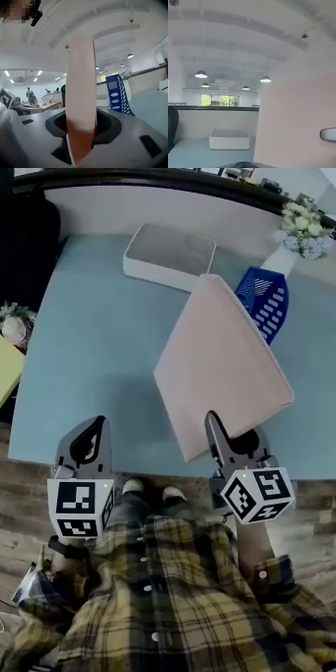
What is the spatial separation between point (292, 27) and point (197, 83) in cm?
580.4

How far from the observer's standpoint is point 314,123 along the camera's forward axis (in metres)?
0.195

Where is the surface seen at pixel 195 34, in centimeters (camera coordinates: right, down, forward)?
(-196.6, -187.5, 327.5)

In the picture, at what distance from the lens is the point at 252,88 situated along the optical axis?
6644mm

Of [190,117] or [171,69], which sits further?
[171,69]

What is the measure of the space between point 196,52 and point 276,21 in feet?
10.934

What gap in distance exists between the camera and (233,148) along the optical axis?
0.503 metres

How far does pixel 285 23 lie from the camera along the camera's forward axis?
3042 mm

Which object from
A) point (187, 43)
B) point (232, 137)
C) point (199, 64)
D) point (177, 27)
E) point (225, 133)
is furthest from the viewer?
point (199, 64)

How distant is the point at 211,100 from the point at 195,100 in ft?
3.508

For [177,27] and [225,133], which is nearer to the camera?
[225,133]

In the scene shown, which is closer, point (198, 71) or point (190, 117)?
point (190, 117)

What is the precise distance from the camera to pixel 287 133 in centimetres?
21.3

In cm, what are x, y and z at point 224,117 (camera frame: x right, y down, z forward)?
(-21.5, 26.1, 72.8)

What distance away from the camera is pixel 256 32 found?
3.515m

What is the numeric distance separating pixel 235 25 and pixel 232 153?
3532 mm

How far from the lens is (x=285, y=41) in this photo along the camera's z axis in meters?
3.764

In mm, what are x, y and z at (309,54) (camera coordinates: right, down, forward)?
(2327, -1278, 3935)

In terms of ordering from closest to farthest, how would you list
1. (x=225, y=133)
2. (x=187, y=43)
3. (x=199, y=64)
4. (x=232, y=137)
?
(x=232, y=137)
(x=225, y=133)
(x=187, y=43)
(x=199, y=64)

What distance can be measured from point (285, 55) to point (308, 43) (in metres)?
1.153

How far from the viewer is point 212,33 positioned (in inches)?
134.37

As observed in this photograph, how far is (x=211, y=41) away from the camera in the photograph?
12.097 ft

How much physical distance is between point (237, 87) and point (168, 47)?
4.328 m
